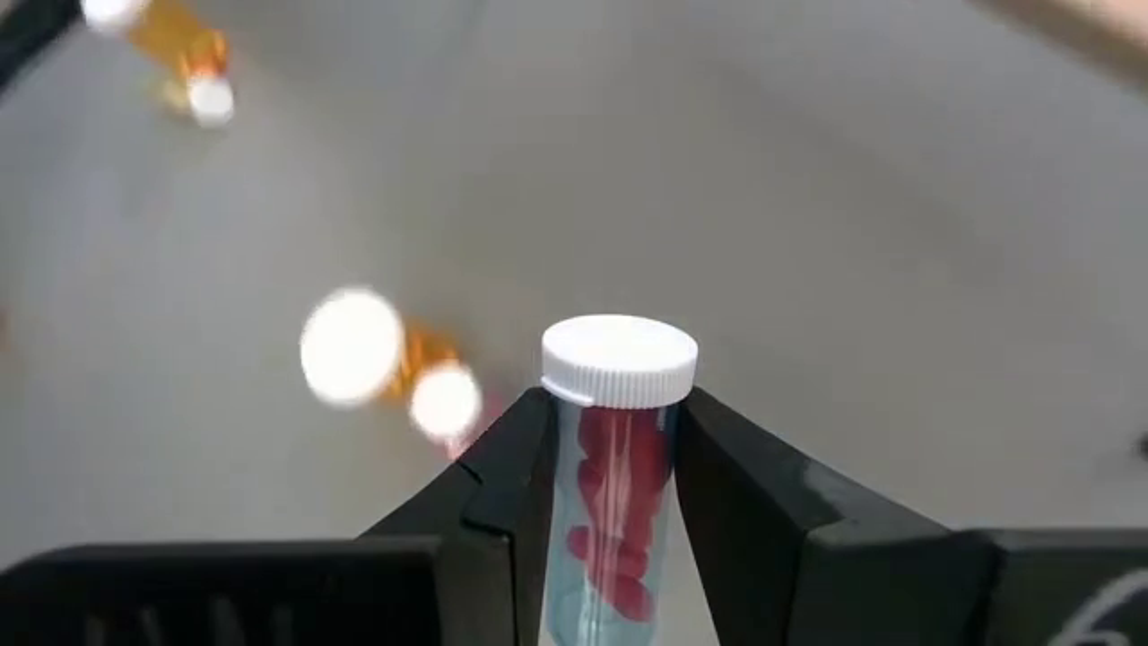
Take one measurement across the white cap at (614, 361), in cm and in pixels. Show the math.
True span ≈ 2.5 cm
Endpoints: (544, 361), (695, 361)
Apparent span = 695 - 544 = 151 px
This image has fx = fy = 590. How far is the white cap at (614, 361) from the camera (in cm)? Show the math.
Distance from the camera = focal length × true span / apparent span = 590 × 2.5 / 151 = 9.8 cm
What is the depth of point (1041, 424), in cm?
22.2
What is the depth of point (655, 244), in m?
0.28
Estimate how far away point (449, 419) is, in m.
0.22
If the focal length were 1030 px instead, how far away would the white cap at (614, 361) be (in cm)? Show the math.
Distance from the camera = focal length × true span / apparent span = 1030 × 2.5 / 151 = 17.1 cm
